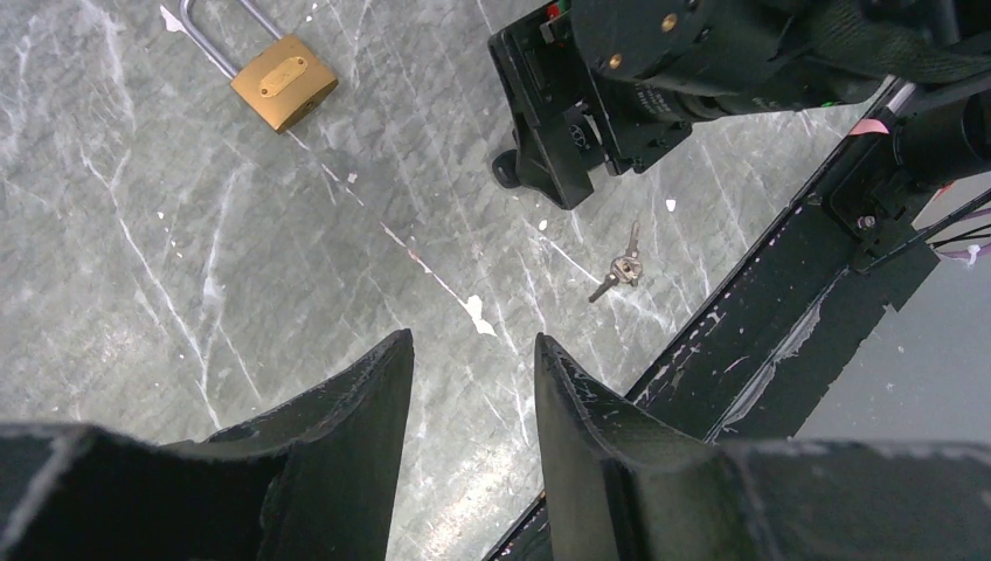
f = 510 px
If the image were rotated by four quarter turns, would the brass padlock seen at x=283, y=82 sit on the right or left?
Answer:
Left.
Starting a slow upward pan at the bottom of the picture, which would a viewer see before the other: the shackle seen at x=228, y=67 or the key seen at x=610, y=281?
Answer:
The key.
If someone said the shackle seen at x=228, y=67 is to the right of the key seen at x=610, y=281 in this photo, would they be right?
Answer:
No.
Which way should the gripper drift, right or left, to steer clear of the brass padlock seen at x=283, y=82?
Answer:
Right.
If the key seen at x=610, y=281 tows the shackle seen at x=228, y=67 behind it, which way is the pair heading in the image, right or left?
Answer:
Right.
